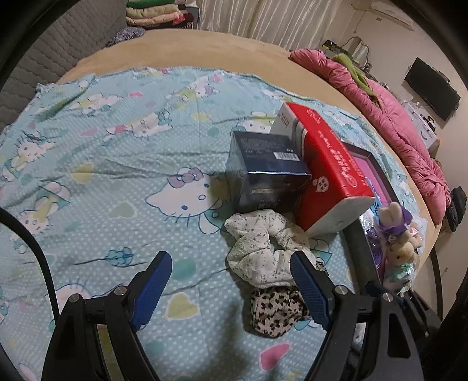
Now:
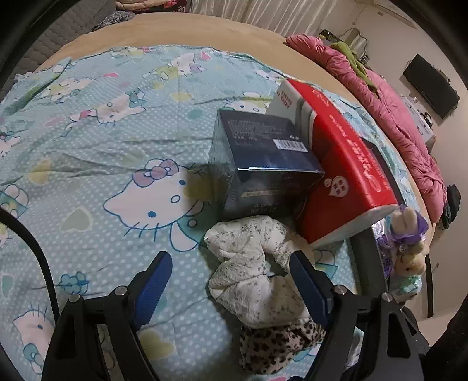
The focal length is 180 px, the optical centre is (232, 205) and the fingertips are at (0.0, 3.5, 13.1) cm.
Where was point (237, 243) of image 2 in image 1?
[249, 223]
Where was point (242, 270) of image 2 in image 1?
[252, 243]
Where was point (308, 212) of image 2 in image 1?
[303, 206]
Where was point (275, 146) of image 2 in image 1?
[275, 157]
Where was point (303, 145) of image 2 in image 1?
[296, 156]
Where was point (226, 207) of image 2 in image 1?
[240, 202]
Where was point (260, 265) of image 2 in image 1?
[265, 241]
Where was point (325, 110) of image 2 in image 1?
[315, 127]
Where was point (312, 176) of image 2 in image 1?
[303, 178]
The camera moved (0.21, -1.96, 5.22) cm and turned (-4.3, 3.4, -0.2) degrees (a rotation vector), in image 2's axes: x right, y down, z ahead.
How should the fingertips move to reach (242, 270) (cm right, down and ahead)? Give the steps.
In image 1: (252, 243)
Lens distortion: small
With the camera's turn undone = (252, 243) rotated by (4.3, -3.4, 0.2) degrees = (241, 229)
Disparity in y = 229 - 270 = -41 px
Pixels from centre = 229 - 205 = 24 px
Depth = (focal length * move down - pixels from centre * move ahead) / disparity = (180 * (-1.96) - 24 * 5.22) / (-41) = (-352.8 - 125.28) / (-41) = -478.08 / (-41) = 11.7 cm
Right of the camera ≈ 0.7 cm
Down from the camera ≈ 4.4 cm
Offset = (right, down, depth) - fingertips = (0.7, 4.4, 11.7) - (0.0, 3.5, 13.1) = (0.7, 0.9, -1.4) cm
Is that point where the fingertips would close? yes
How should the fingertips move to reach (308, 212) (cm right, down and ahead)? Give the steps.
In image 1: (303, 206)
Lens distortion: small
With the camera's turn undone = (303, 206) rotated by (4.3, -3.4, 0.2) degrees = (291, 193)
Disparity in y = 193 - 212 = -19 px
Pixels from centre = 193 - 205 = -12 px
Depth = (focal length * move down - pixels from centre * move ahead) / disparity = (180 * (-1.96) - (-12) * 5.22) / (-19) = (-352.8 - (-62.64)) / (-19) = -290.16 / (-19) = 15.3 cm
Right of the camera ≈ 6.9 cm
Down from the camera ≈ 0.7 cm
Offset = (right, down, depth) - fingertips = (6.9, 0.7, 15.3) - (0.0, 3.5, 13.1) = (6.9, -2.8, 2.2) cm
Is that point where the fingertips would close? no
